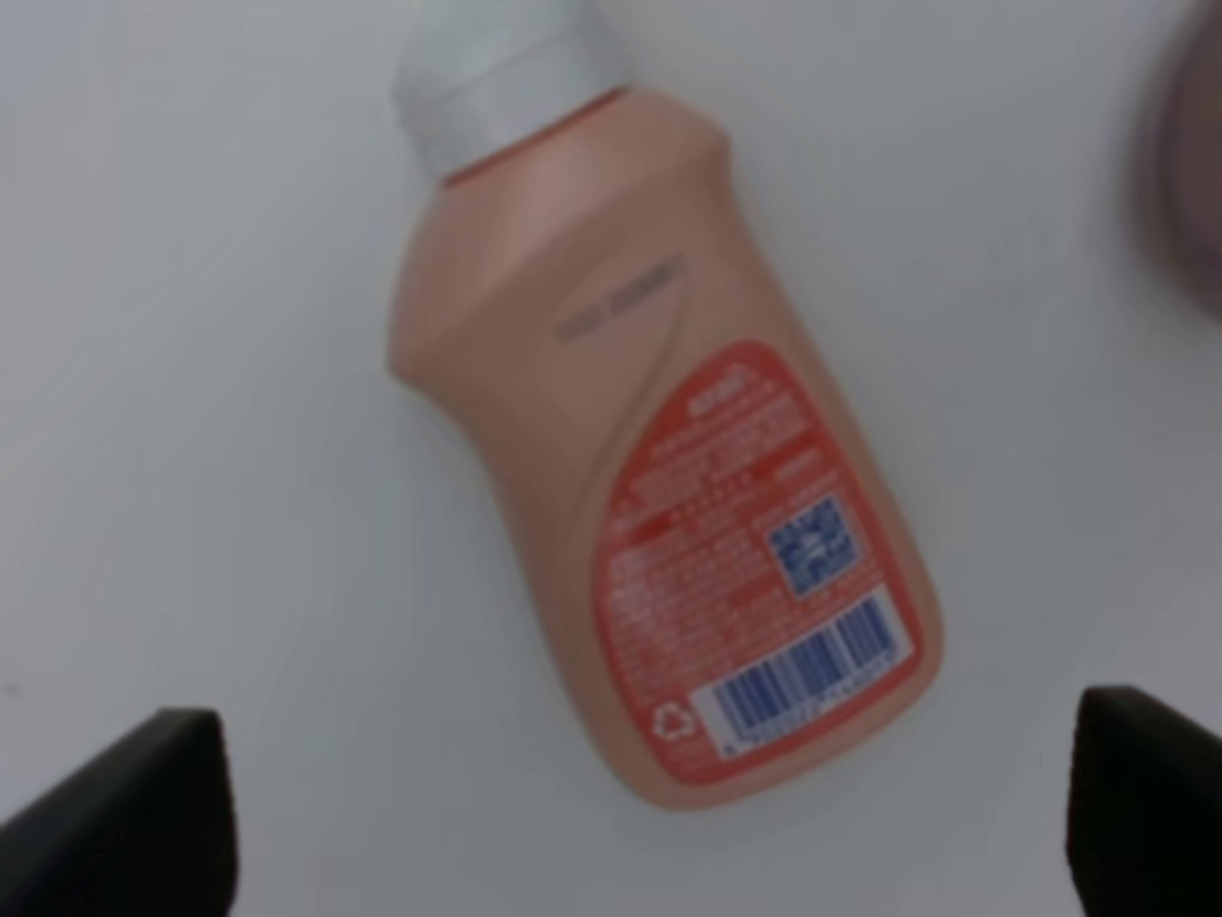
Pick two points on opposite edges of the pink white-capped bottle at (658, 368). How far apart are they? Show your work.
Real span ≈ 4.6 cm
Opposite edges: (480, 452), (789, 308)
Span in pixels = sqrt((789 - 480)^2 + (452 - 308)^2) = 341 px
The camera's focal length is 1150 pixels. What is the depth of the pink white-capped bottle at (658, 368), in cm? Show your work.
Depth = focal length * real span / span in pixels = 1150 * 4.6 / 341 = 15.5 cm
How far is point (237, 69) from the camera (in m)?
0.16
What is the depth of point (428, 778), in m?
0.20
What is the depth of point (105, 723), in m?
0.19
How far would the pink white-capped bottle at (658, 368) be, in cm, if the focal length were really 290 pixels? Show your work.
Depth = focal length * real span / span in pixels = 290 * 4.6 / 341 = 3.9 cm
